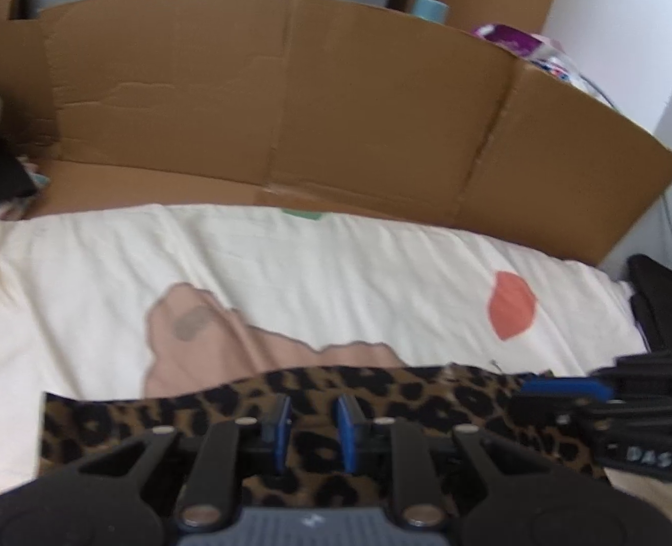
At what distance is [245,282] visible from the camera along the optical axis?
0.284m

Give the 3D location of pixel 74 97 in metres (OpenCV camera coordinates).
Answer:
(-0.309, -0.226, 0.341)

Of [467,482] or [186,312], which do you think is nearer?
[467,482]

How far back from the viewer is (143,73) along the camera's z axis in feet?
1.082

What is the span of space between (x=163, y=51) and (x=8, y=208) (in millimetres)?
234

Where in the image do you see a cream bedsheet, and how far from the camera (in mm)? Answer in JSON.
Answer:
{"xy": [266, 272], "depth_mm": 297}

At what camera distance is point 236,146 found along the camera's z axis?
1.276 ft

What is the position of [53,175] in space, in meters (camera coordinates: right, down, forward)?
(-0.356, -0.138, 0.374)

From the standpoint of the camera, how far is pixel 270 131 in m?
0.374

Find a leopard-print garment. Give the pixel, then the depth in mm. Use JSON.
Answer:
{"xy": [225, 410], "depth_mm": 192}

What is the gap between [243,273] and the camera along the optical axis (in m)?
0.290

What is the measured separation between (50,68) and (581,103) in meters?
0.570

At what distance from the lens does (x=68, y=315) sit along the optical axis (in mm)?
223

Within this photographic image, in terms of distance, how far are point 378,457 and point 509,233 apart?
0.391 m

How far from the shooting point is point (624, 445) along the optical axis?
116mm

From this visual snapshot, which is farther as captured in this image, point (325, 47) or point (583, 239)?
point (583, 239)

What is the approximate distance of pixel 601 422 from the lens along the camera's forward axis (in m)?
0.131

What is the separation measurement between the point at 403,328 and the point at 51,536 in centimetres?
26.9

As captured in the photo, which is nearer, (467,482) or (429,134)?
(467,482)

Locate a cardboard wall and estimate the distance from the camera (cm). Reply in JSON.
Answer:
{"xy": [291, 108], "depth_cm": 35.6}
